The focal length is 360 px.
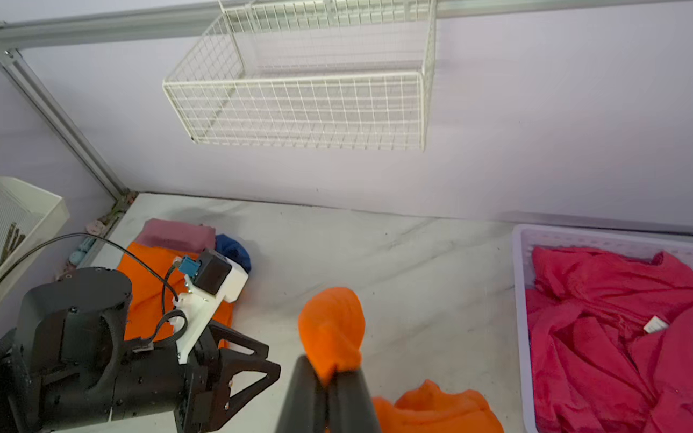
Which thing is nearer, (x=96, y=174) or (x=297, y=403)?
(x=297, y=403)

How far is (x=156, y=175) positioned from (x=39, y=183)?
0.217 meters

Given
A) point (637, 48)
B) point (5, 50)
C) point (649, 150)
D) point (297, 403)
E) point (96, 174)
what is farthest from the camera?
point (96, 174)

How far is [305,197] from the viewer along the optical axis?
72.1 cm

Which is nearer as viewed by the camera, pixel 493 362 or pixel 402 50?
pixel 402 50

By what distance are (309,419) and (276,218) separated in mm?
672

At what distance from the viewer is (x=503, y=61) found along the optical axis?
43.0 centimetres

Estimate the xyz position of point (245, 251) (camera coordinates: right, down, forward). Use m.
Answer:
(-0.188, 0.057, 0.672)

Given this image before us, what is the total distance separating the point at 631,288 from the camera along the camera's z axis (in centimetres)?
52.5

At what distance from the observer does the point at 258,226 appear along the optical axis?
2.388ft

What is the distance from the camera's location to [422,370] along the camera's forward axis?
0.539 meters

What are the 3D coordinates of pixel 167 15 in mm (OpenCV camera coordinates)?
(-248, -259, 457)

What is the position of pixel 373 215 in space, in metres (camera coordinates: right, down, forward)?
(0.050, -0.006, 0.702)

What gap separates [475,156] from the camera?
0.552 metres

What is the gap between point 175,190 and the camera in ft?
2.674

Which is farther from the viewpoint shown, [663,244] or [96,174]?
[96,174]

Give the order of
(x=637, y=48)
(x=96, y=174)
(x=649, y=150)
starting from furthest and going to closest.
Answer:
(x=96, y=174)
(x=649, y=150)
(x=637, y=48)

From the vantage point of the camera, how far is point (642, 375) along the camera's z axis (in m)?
0.467

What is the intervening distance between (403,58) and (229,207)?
48.6cm

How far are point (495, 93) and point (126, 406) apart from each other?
505 mm

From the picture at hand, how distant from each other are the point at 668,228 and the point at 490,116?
336mm

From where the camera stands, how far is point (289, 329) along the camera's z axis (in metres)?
0.601

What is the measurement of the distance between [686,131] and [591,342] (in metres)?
0.266
